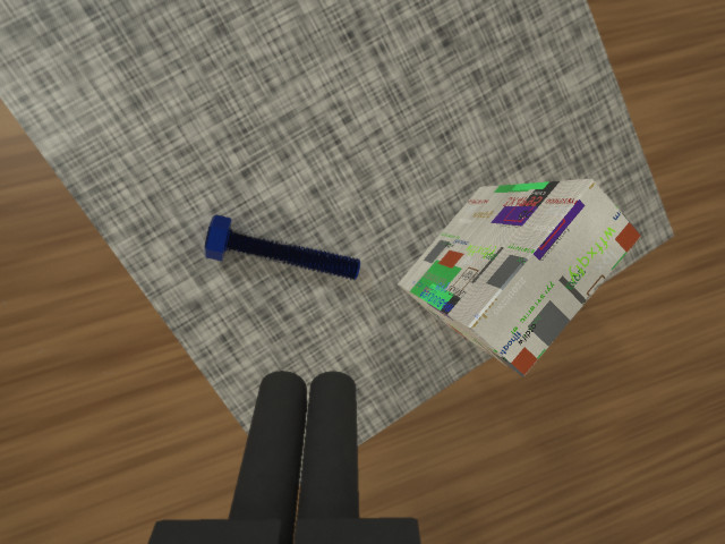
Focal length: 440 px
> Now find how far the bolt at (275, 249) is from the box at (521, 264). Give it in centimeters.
11.5
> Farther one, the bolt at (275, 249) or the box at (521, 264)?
bolt
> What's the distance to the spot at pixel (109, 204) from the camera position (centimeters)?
21.0
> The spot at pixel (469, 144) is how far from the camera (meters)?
0.243
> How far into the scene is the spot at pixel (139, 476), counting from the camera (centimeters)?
23.3
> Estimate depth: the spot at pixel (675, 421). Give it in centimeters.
30.6
